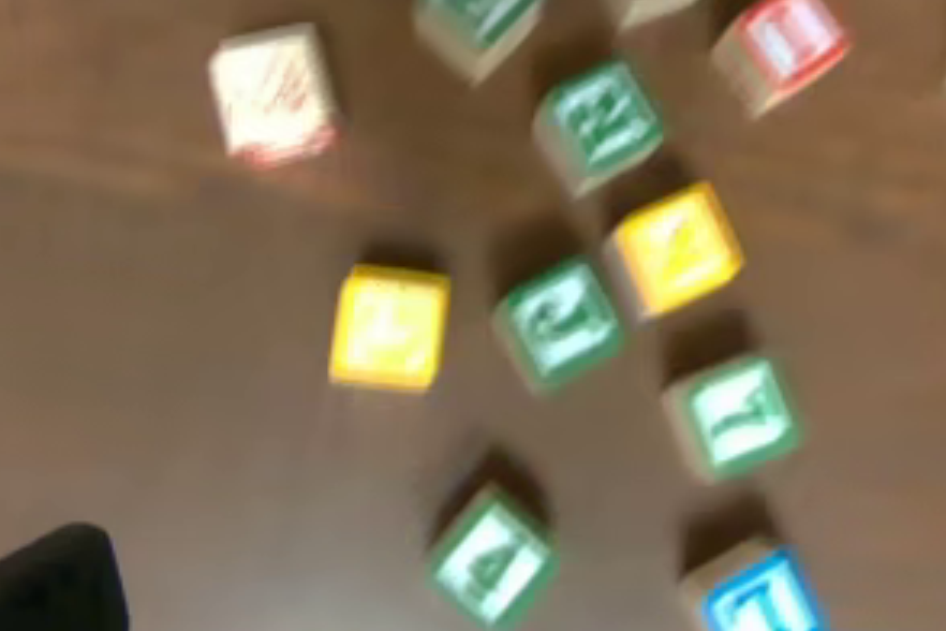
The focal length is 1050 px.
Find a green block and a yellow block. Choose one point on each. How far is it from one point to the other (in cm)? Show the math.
Green block: at (493, 555), depth ≈ 30.7 cm
Yellow block: at (680, 252), depth ≈ 32.9 cm
Offset in the image plane ≈ 10.4 cm
Depth offset = 32.9 - 30.7 = 2.2 cm
Distance = √(offset in the image plane² + depth offset²) = √(10.4² + 2.2²) = 10.6 cm
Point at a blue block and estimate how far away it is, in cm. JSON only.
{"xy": [764, 622], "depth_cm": 31.5}
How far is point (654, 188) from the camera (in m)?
0.362
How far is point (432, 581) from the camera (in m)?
0.331
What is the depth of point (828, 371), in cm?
36.1
